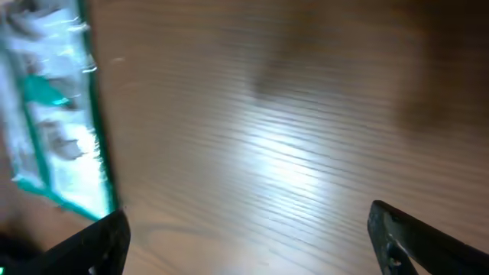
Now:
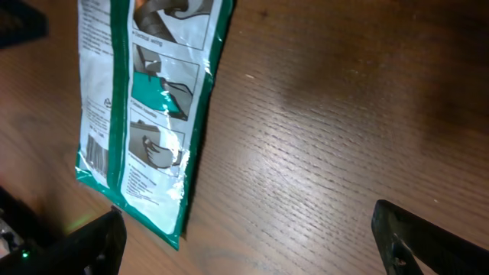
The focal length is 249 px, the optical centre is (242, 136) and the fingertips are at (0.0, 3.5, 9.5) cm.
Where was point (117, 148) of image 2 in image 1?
[36, 150]
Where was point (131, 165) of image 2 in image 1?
[54, 163]
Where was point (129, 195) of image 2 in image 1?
[64, 191]
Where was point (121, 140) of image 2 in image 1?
[37, 143]
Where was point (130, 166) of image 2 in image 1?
[54, 164]
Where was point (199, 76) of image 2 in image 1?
[73, 68]
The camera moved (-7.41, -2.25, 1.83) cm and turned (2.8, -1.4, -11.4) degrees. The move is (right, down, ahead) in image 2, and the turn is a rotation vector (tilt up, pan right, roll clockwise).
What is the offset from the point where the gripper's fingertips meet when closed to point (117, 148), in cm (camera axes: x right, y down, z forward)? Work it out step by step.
Same point in image 1: (36, 150)
Lens distortion: small
Without the rotation = (36, 150) rotated by (-2.8, 1.4, 11.4) degrees = (46, 122)
Disparity in x = 46 − 117 = -71 px
Pixels from centre = 46 − 242 = -196 px
Depth = (focal length × move right − pixels from centre × move ahead) / disparity = (249 × (-7.41) − (-196) × 1.83) / (-71) = (-1845.09 − (-358.68)) / (-71) = -1486.41 / (-71) = 20.9 cm
Right of the camera = (x − centre x) × depth / focal length = (117 − 242) × 20.9 / 249 = -10.5 cm
Down from the camera = (y − centre y) × depth / focal length = (148 − 136) × 20.9 / 249 = 1.0 cm
From the fingertips = (right, down, depth) − fingertips = (-10.5, 1.0, 20.9) − (0.0, 3.5, 9.5) = (-10.5, -2.5, 11.4) cm
Between the fingers? no
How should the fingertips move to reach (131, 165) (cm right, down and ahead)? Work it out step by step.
Same point in image 1: (54, 163)
Lens distortion: small
Without the rotation = (54, 163) rotated by (-2.8, 1.4, 11.4) degrees = (60, 138)
Disparity in x = 60 − 131 = -71 px
Pixels from centre = 60 − 242 = -182 px
Depth = (focal length × move right − pixels from centre × move ahead) / disparity = (249 × (-7.41) − (-182) × 1.83) / (-71) = (-1845.09 − (-333.06)) / (-71) = -1512.03 / (-71) = 21.3 cm
Right of the camera = (x − centre x) × depth / focal length = (131 − 242) × 21.3 / 249 = -9.5 cm
Down from the camera = (y − centre y) × depth / focal length = (165 − 136) × 21.3 / 249 = 2.5 cm
From the fingertips = (right, down, depth) − fingertips = (-9.5, 2.5, 21.3) − (0.0, 3.5, 9.5) = (-9.5, -1.0, 11.8) cm
Between the fingers? no
